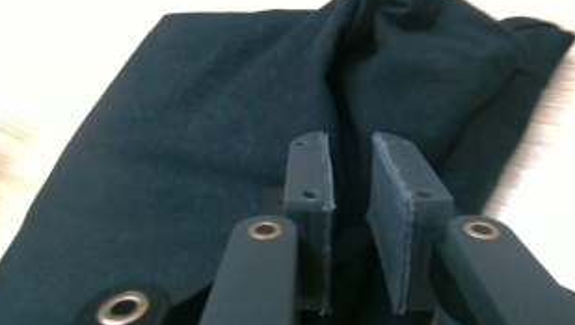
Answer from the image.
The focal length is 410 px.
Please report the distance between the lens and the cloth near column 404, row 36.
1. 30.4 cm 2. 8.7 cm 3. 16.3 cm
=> 3
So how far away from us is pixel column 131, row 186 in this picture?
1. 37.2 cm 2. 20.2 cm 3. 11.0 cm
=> 2
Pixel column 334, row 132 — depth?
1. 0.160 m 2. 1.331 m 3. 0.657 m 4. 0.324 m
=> 1
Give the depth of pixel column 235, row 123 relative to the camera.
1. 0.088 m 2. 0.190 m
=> 2
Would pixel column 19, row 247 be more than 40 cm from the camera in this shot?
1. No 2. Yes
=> 1
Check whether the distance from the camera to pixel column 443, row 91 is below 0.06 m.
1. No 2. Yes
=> 1
